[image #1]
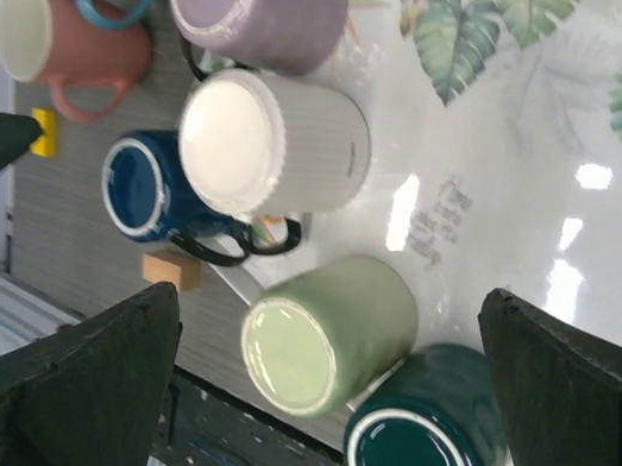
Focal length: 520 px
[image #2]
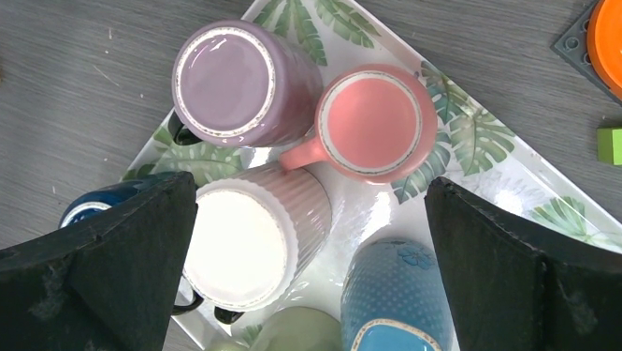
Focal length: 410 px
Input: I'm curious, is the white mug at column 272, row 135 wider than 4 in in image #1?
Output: Nope
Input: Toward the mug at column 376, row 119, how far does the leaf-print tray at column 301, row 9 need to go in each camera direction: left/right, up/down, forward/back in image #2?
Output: Right: 1.8 in, down: 3.8 in and back: 4.5 in
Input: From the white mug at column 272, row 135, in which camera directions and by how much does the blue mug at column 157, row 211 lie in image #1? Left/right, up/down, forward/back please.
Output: Left: 3.5 in, down: 1.5 in and forward: 2.9 in
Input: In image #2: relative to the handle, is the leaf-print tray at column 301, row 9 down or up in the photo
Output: Up
